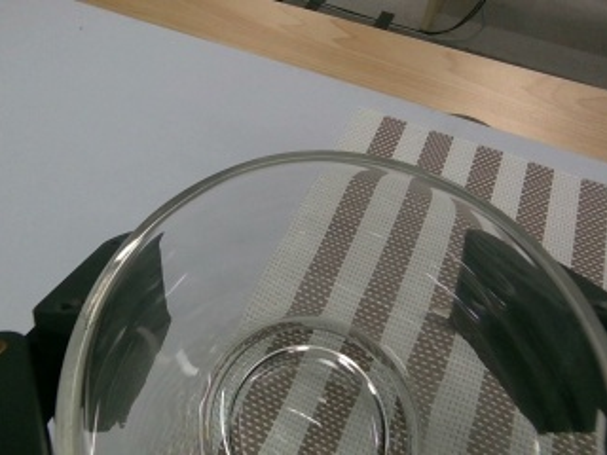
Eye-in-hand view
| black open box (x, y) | not in this picture |
